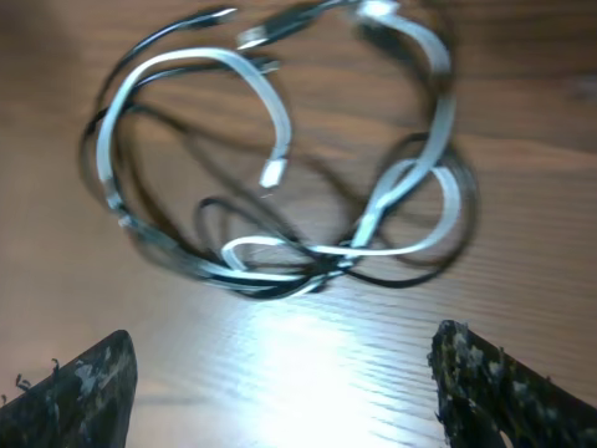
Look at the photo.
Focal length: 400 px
> Which is closer to the camera if you compare point 300,126 and point 450,385?
point 450,385
> Point 382,270 or point 187,300, which one's closer?
point 382,270
> Check whether the distance from the camera to point 498,324 exceeds 500 mm.
No
> Tell me the depth offset from point 509,132 to point 60,118. [millimeters] Leave out the unit.
76
